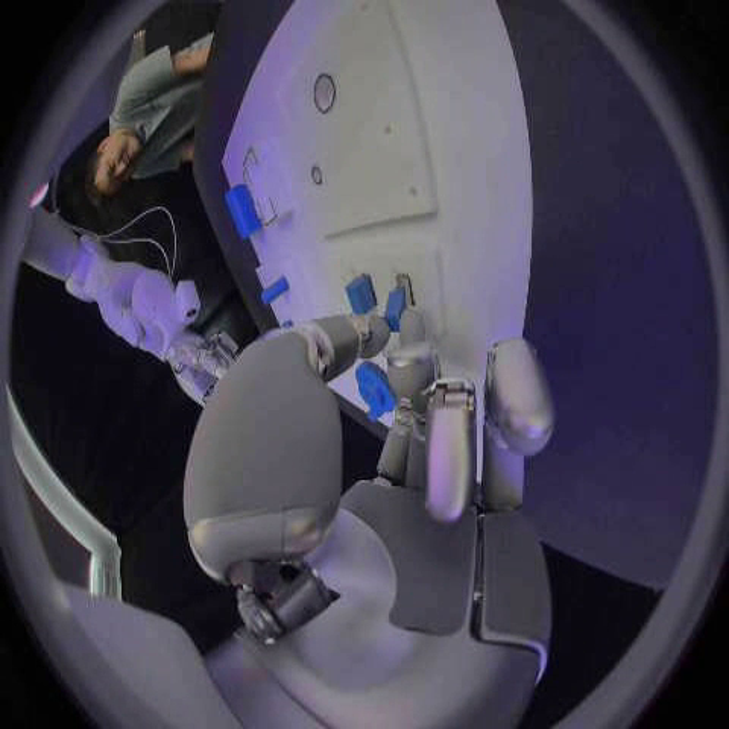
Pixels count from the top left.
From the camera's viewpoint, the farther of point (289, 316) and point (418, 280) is point (289, 316).
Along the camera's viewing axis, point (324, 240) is 175 mm out.
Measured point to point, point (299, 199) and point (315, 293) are 89 mm apart.
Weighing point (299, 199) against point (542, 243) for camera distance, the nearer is point (542, 243).
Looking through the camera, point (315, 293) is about 232 mm away.
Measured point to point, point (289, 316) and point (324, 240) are 176 mm apart.
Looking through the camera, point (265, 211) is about 182 mm away.
